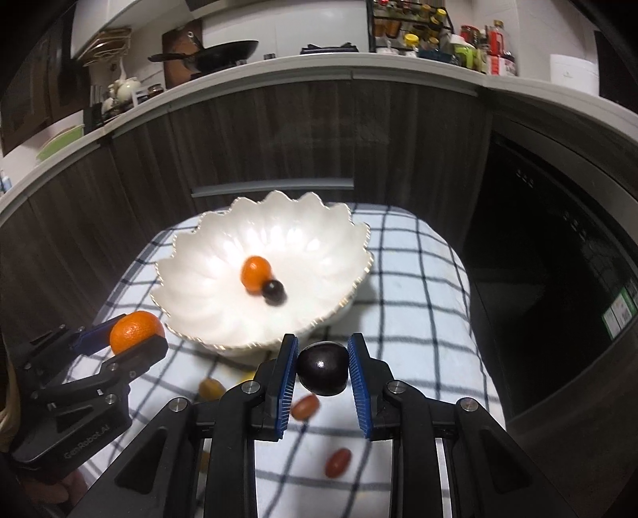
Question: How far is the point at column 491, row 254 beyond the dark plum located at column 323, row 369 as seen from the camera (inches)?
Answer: about 18.9 inches

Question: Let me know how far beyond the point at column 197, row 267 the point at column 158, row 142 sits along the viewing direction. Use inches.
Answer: about 11.7 inches

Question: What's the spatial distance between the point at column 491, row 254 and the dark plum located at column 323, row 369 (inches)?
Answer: about 27.1 inches

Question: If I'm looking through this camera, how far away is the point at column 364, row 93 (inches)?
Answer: about 20.3 inches

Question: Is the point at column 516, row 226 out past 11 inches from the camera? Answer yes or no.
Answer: yes

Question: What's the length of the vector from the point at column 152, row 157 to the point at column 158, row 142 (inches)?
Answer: about 2.8 inches

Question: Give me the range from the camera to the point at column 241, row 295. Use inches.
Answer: about 12.5 inches

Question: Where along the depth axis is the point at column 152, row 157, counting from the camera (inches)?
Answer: about 26.6 inches

